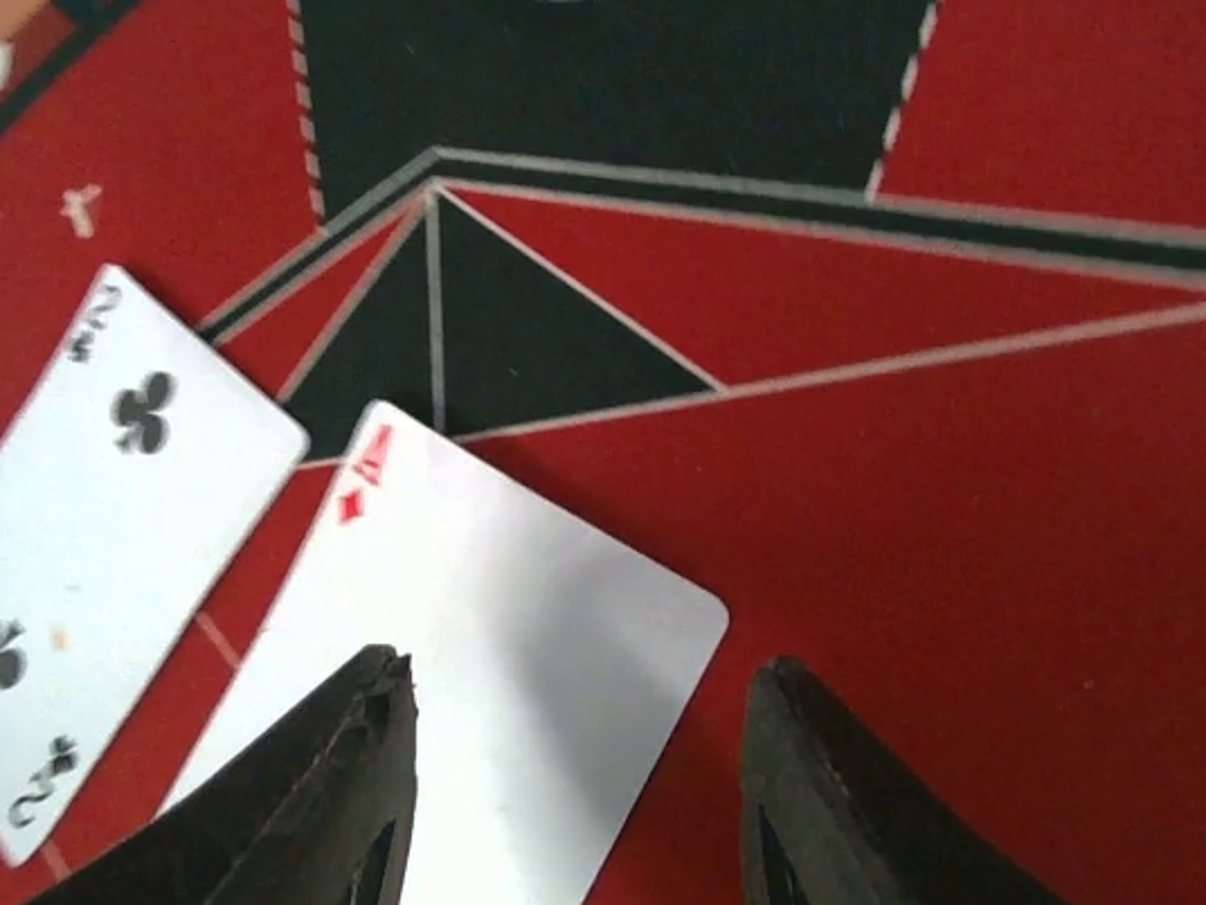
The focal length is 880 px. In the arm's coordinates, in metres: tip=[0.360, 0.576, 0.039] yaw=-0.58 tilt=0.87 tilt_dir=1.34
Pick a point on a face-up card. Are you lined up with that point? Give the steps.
Face-up card: at (142, 458)
Spot straight below the gripper: (637, 685)
Offset right in the picture ≈ -0.088 m
Offset up in the picture ≈ 0.036 m
Picture right, in the arm's axes = (cos(yaw), sin(yaw)) = (cos(-0.58), sin(-0.58)) = (0.836, -0.548)
Picture up, in the arm's axes = (-sin(yaw), cos(yaw)) = (0.548, 0.836)
Move = offset right × picture right + offset up × picture up = -0.088 × (0.836, -0.548) + 0.036 × (0.548, 0.836) = (-0.054, 0.078) m
New position = tip + move = (0.360, 0.576) + (-0.054, 0.078) = (0.306, 0.654) m
Distance to move = √((-0.054)² + 0.078²) = 0.095 m
Lined up (within 0.02 m)? 0.095 ≥ 0.02, so no
